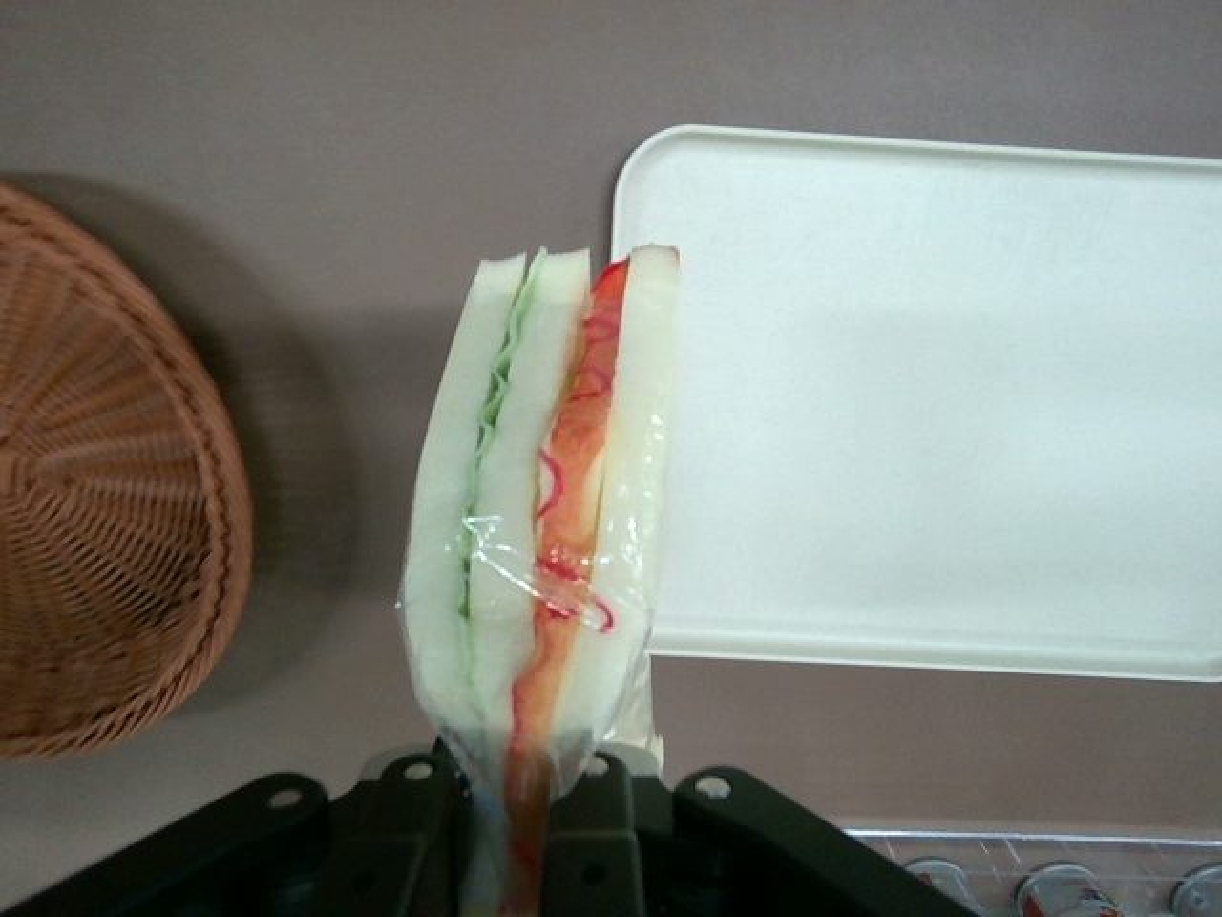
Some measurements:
Query: which direction does the triangular white-bread sandwich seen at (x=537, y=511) need to be dragged to reach the reddish-brown wicker basket seen at (x=125, y=495), right or left?
1: left
2: right
Result: 1
Query: Is the triangular white-bread sandwich more than 9.6 centimetres wide from edge to edge?
1: Yes
2: No
Result: 2
Query: The reddish-brown wicker basket seen at (x=125, y=495) is the goal; which way does the triangular white-bread sandwich move relative to the camera: farther or closer?
1: farther
2: closer
Result: 1
